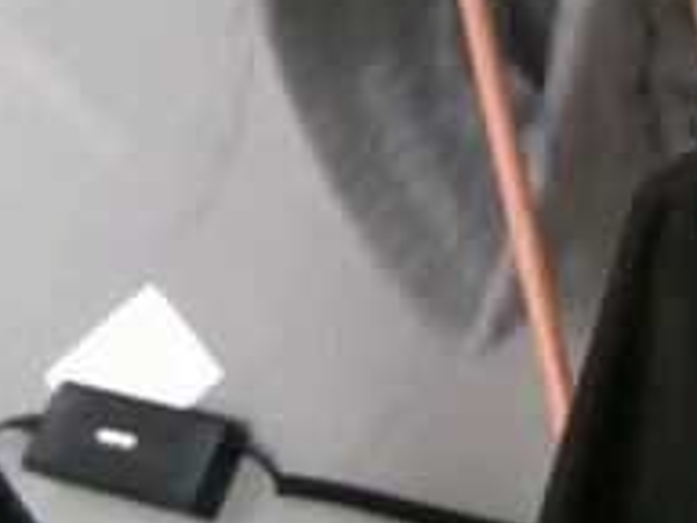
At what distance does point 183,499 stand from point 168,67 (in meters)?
0.553

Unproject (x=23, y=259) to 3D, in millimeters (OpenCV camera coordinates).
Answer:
(-353, -4, 1444)

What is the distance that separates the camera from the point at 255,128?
55.75 inches

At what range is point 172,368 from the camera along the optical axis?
131.2 cm

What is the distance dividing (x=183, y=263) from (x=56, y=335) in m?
0.155

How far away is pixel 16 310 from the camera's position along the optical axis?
4.643 feet

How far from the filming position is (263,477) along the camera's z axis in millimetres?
1222

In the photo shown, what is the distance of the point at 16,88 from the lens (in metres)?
1.567

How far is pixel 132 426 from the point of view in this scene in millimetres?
1274

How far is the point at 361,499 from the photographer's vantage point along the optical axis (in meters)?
1.172

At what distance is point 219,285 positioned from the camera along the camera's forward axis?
133.8 cm

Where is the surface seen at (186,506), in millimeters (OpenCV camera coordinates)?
(-147, 237, 1207)

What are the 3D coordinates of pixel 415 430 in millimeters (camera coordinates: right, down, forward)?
(71, 167, 1184)

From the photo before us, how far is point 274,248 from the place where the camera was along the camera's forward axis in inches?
52.50
